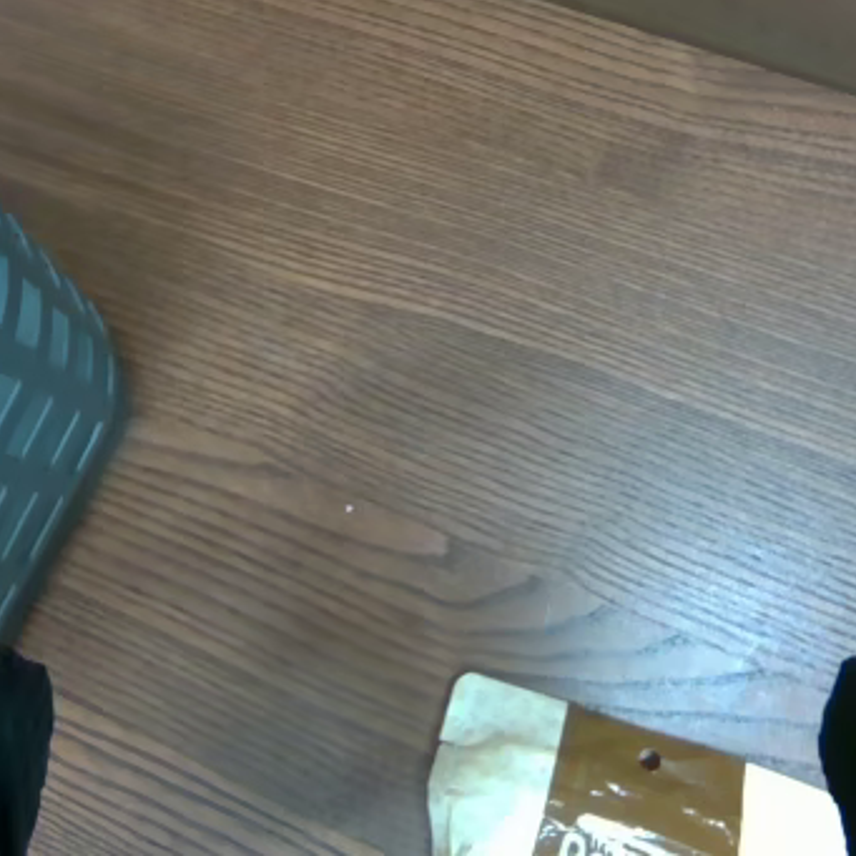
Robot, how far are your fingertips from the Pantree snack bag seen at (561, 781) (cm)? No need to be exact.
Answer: ~23 centimetres
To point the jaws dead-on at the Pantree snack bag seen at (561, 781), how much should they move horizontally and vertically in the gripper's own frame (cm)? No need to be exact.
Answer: right: 5 centimetres, down: 18 centimetres
